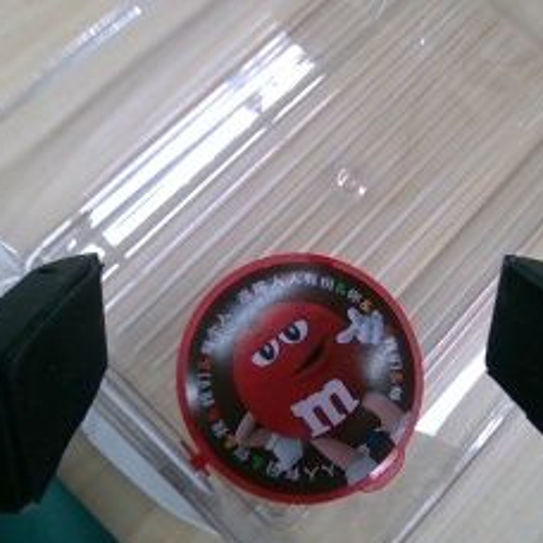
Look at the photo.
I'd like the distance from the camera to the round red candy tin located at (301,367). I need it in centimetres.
13.1
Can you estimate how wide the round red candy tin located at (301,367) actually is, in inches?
2.3
